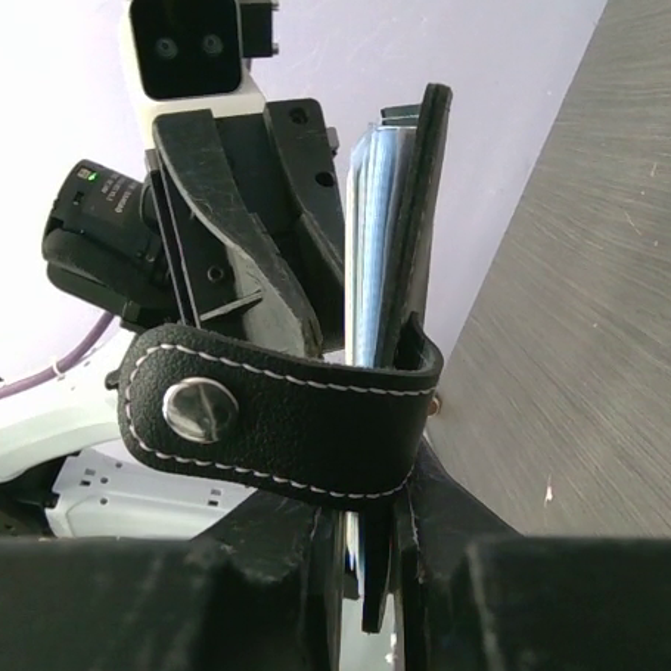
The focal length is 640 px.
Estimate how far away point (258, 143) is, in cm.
24.3
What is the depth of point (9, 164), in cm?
68.5
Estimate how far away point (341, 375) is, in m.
0.086
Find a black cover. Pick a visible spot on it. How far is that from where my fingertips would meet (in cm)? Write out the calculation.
Where the fingertips would meet: at (371, 428), depth ≈ 14.9 cm
Black cover: at (322, 441), depth ≈ 8.7 cm
Forward = object depth - fingertip depth = 8.7 - 14.9 = -6.2 cm
Right of the fingertips ≈ -0.5 cm
Down from the fingertips ≈ -0.5 cm
Total distance = sqrt(forward^2 + right^2 + down^2) = sqrt((-6.2)^2 + (-0.5)^2 + (-0.5)^2) = 6.2 cm
